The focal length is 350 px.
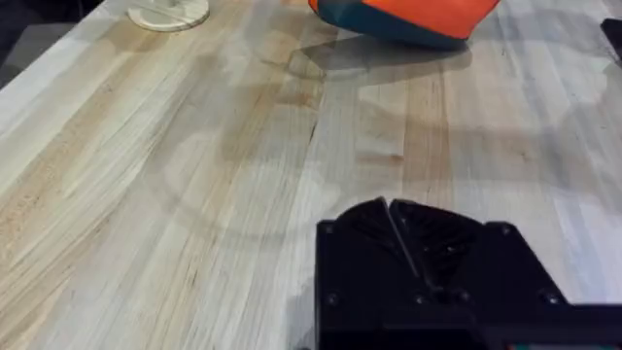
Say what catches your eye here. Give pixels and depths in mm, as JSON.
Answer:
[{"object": "pouch", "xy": [403, 17], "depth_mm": 376}]

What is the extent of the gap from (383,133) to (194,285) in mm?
224

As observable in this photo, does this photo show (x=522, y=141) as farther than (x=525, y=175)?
Yes

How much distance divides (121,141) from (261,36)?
0.722ft

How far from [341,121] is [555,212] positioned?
0.210 meters

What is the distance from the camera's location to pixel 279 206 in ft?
0.967

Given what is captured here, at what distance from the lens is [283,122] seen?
1.168 feet

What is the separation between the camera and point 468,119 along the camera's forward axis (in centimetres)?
38.0

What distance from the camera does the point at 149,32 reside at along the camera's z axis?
435mm

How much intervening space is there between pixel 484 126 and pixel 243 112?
0.253m

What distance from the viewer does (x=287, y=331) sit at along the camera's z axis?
0.236 meters

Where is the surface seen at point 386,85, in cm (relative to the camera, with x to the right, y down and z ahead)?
(8.9, -10.7, 40.5)

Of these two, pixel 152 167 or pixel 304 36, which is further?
pixel 304 36

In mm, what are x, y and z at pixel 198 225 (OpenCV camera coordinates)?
(-86, 37, 279)

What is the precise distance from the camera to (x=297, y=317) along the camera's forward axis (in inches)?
9.50

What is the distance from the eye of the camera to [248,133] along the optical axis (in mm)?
343

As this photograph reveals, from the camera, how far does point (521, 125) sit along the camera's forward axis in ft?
1.245

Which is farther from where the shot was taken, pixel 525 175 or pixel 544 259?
pixel 525 175
